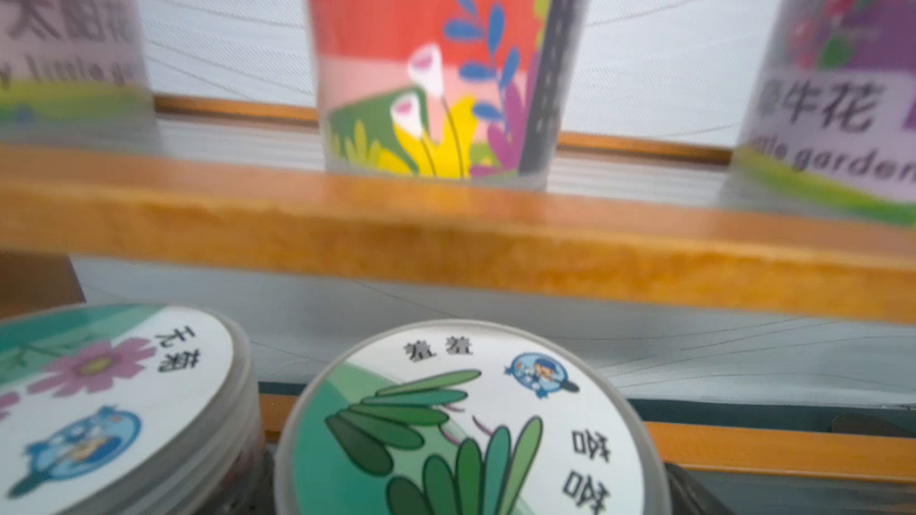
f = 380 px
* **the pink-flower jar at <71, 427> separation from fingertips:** 3.3 inches
